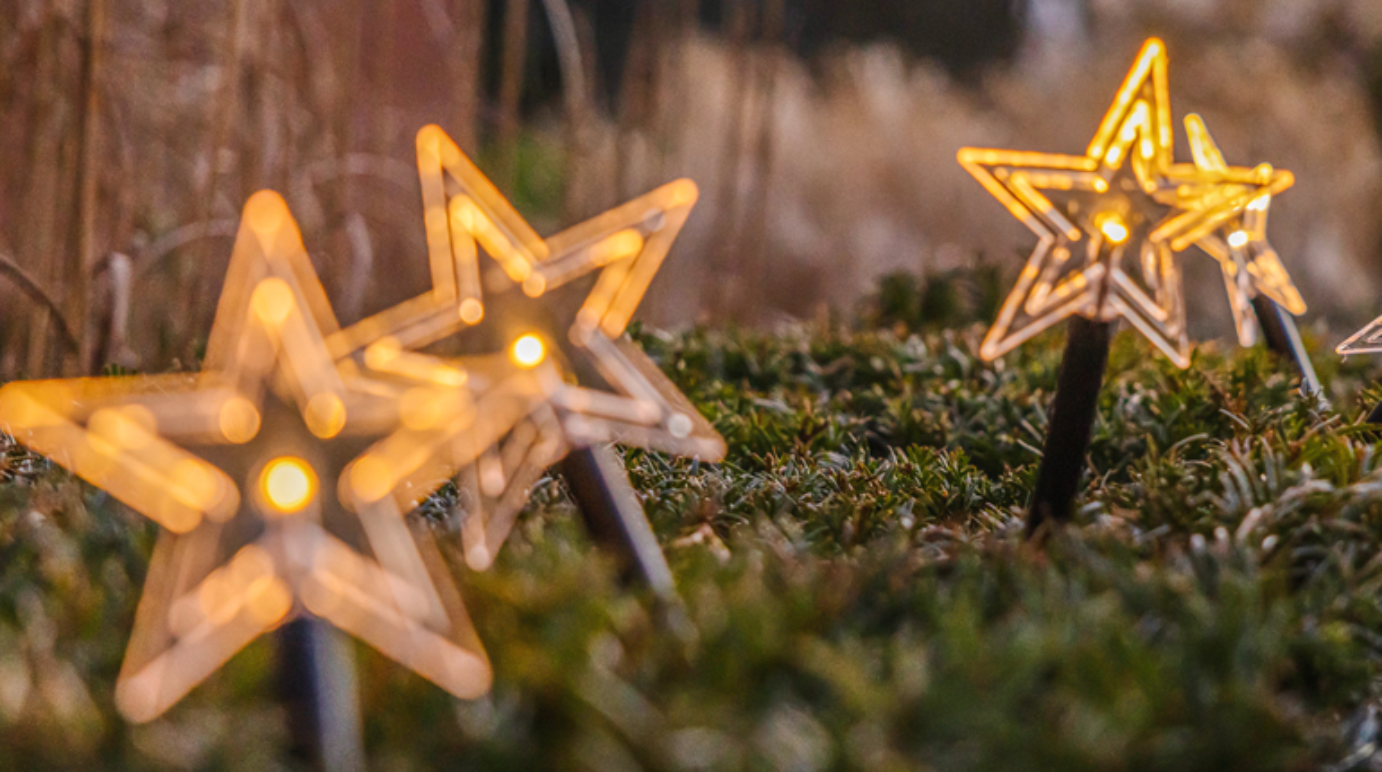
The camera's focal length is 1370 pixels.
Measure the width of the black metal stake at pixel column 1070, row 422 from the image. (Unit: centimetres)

1.3 centimetres.

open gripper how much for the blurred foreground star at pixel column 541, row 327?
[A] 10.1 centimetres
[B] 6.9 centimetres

[A] 10.1 centimetres

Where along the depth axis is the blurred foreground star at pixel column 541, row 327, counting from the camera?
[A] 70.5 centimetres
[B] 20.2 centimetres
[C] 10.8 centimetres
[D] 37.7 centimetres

[D] 37.7 centimetres

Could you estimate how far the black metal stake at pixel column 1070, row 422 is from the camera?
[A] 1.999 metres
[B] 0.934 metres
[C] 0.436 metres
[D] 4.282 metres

[C] 0.436 metres

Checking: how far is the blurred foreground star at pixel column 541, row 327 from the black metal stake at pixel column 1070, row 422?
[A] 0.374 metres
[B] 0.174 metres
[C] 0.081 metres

[B] 0.174 metres

